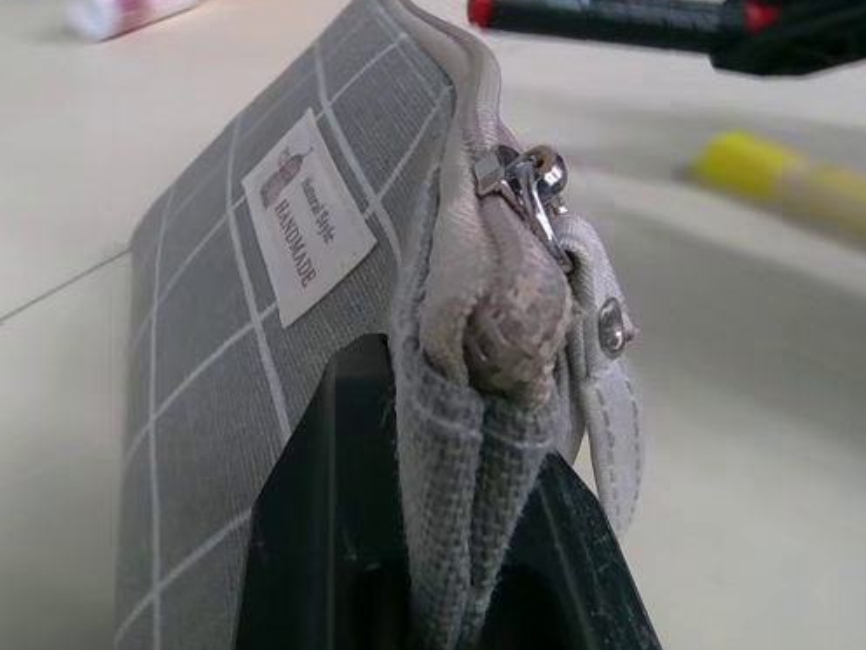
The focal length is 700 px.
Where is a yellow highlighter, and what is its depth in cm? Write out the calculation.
Position in the image: (748, 165)
Endpoints: (790, 214), (810, 162)
Size in pixels = sqrt((810 - 790)^2 + (214 - 162)^2) = 56 px
Actual size ≈ 2.4 cm
Depth = focal length * actual size / size in pixels = 700 * 2.4 / 56 = 30.0 cm
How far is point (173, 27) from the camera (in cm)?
51.8
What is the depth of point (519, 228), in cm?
7.1
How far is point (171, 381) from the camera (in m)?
0.168
